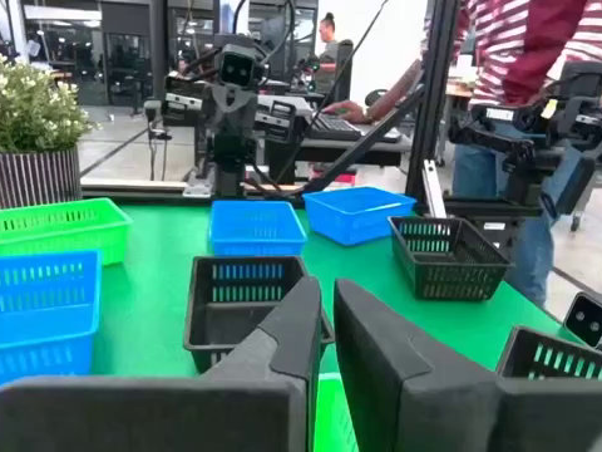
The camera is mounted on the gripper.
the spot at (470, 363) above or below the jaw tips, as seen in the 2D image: below
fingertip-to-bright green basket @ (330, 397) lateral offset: right by 15 mm
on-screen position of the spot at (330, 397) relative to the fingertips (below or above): below
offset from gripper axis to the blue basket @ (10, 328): left by 259 mm, then down by 150 mm
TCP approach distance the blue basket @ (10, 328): 210 mm
